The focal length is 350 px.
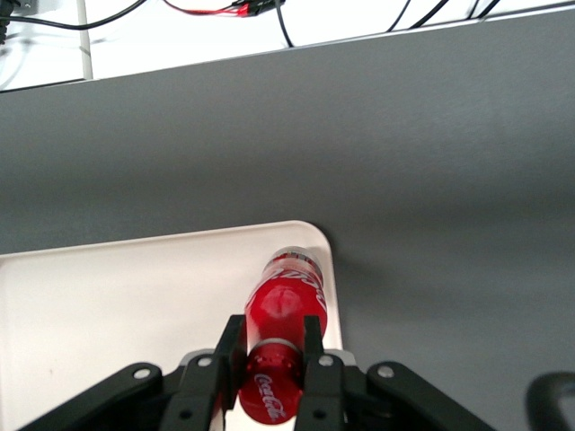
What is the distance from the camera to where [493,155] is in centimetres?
33.2

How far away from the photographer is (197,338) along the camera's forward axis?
348 mm

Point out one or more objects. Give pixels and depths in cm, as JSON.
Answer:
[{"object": "bottle", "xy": [286, 316], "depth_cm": 16.4}]

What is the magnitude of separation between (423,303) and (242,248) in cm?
18.5

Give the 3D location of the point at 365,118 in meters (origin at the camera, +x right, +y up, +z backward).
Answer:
(0.073, 0.097, -0.342)

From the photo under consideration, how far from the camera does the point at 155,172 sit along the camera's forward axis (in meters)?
0.36

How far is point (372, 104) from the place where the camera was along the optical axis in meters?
0.34

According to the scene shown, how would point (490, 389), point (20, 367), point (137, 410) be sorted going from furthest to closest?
point (20, 367)
point (490, 389)
point (137, 410)

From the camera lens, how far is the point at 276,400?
12.3 centimetres

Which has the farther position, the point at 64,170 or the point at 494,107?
the point at 64,170

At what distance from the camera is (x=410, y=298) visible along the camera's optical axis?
1.093 feet

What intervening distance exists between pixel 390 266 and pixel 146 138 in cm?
27.9

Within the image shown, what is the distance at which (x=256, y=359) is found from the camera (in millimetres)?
129

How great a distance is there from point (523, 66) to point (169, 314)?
428 millimetres

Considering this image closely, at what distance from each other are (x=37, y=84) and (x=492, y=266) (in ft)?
1.70

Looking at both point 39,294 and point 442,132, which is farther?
point 39,294

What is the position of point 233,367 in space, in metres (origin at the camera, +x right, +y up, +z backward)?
(-0.021, -0.054, -0.122)

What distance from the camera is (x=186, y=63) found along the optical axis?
0.37 m
